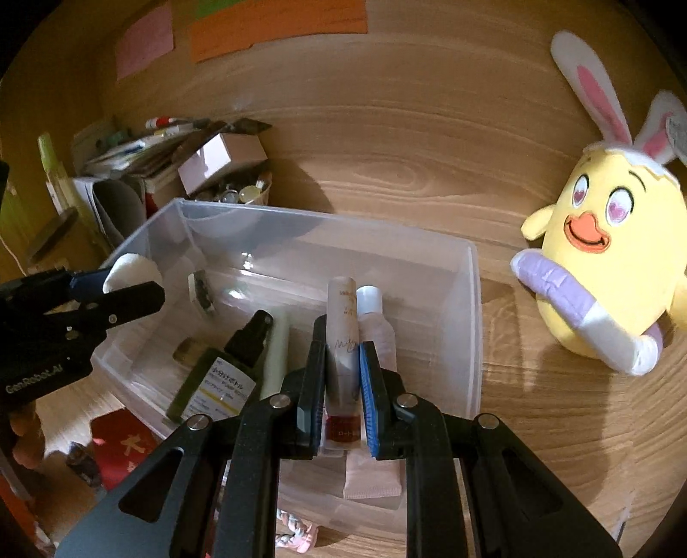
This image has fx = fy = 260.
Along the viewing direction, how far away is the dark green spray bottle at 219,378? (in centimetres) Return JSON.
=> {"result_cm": 12.7}
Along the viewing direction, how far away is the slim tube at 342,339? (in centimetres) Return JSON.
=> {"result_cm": 11.6}
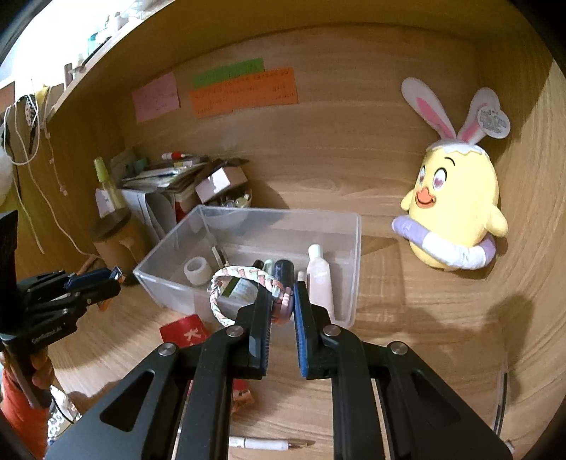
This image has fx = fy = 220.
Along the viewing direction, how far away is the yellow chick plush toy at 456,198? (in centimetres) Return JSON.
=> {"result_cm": 18.6}
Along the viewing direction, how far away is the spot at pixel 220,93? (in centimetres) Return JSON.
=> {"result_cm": 32.6}
